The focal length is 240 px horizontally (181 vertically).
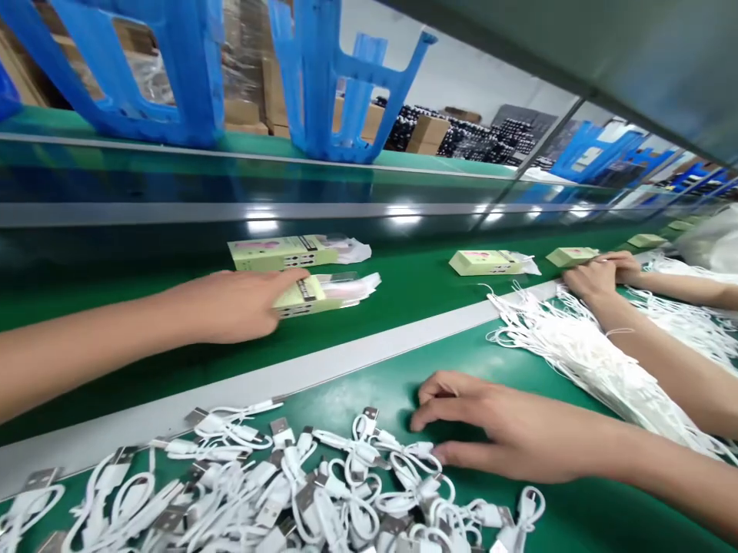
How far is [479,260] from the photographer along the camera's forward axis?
44.1cm

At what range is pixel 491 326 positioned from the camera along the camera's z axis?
0.358m

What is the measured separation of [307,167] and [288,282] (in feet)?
2.809

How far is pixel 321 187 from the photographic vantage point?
104.0 cm

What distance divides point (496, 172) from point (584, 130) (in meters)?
1.063

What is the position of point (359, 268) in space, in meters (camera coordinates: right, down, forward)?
(-0.016, -0.019, 0.429)

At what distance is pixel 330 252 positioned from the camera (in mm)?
384

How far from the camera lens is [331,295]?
0.301 m

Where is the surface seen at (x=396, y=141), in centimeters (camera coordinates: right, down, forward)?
(48.3, -310.2, 415.1)

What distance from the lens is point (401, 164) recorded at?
113.8cm

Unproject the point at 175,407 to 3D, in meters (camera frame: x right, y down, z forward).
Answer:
(-0.164, 0.147, 0.208)

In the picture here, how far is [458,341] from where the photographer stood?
0.326 m

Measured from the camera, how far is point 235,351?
0.256 m

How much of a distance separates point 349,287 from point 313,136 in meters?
0.801

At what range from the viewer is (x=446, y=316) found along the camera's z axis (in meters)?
0.362
